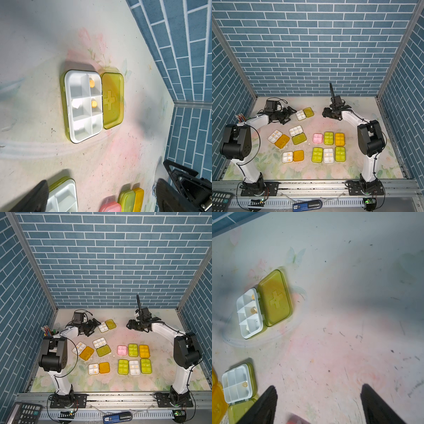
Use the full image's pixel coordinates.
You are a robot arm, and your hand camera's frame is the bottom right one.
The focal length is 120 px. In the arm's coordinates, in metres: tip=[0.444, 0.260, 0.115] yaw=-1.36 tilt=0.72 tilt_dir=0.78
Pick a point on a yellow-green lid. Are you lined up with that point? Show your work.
Yellow-green lid: pixel (275, 299)
Where the gripper would land if lowered vertically: (344, 364)
Error right in the picture ≈ -0.136 m
Error up in the picture ≈ 0.111 m
Picture right, in the arm's axes = (cos(yaw), sin(yaw)) = (cos(-1.36), sin(-1.36)) = (0.209, -0.978)
Picture up, in the arm's axes = (-sin(yaw), cos(yaw)) = (0.978, 0.209)
Move = error right × picture right + error up × picture up = -0.136 × (0.209, -0.978) + 0.111 × (0.978, 0.209) = (0.080, 0.156) m
New position = tip + move = (0.444, 0.260) + (0.080, 0.156) = (0.524, 0.416) m
Distance to move = √(0.080² + 0.156²) = 0.175 m
Lined up (within 0.02 m)? 0.175 ≥ 0.02, so no
